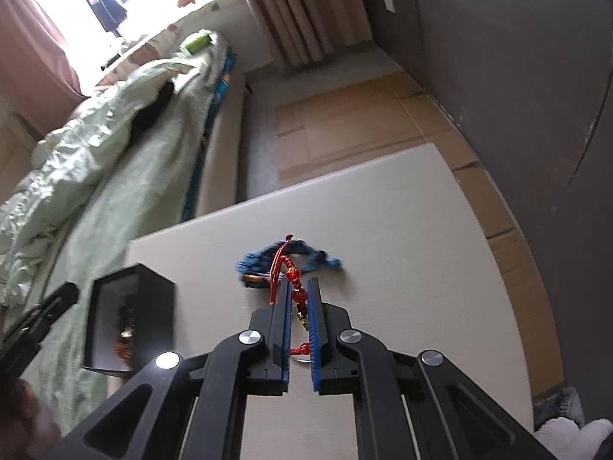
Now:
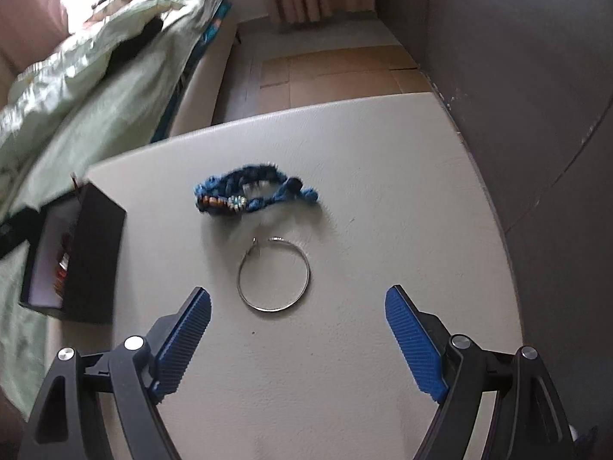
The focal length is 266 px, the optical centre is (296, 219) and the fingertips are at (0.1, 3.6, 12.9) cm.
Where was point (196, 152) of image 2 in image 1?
[231, 229]
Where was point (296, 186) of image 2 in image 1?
[323, 257]
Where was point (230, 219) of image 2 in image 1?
[270, 288]
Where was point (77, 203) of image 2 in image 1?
[132, 281]
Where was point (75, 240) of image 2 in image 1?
[136, 312]
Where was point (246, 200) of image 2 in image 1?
[282, 274]
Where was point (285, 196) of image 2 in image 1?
[315, 267]
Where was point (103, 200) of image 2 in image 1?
[155, 277]
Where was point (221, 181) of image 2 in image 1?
[259, 258]
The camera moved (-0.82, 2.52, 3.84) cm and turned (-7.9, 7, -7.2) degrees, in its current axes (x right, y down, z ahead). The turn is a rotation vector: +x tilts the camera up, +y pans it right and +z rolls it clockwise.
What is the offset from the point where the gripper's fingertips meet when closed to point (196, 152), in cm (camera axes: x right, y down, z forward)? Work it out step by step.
In image 1: (231, 229)
Lens distortion: too large to triangulate
Estimated depth: about 25.0 cm
Right of the camera: about -10.2 cm
Down from the camera: about -6.9 cm
Offset = (right, down, depth) - fingertips = (-10.2, -6.9, 25.0) - (0.1, 3.6, 12.9) = (-10.3, -10.5, 12.1) cm
Would the fingertips close on that exact spot? no
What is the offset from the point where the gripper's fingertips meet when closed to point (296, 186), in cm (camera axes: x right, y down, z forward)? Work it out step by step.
In image 1: (323, 257)
Lens distortion: small
With the camera's turn undone = (323, 257) rotated by (7.9, -7, 7.2) degrees = (288, 221)
Disparity in y = 221 - 186 = 35 px
Pixels from centre = 221 - 219 = 2 px
Depth = (focal length * move down - pixels from centre * move ahead) / disparity = (266 * 2.52 - 2 * 3.84) / 35 = (670.32 - 7.68) / 35 = 662.64 / 35 = 18.9 cm
Right of the camera = (x - centre x) * depth / focal length = (296 - 296) * 18.9 / 266 = 0.0 cm
Down from the camera = (y - centre y) * depth / focal length = (186 - 219) * 18.9 / 266 = -2.3 cm
Offset = (right, down, depth) - fingertips = (0.0, -2.3, 18.9) - (0.1, 3.6, 12.9) = (-0.1, -5.9, 6.0) cm
Would the fingertips close on that exact spot? no
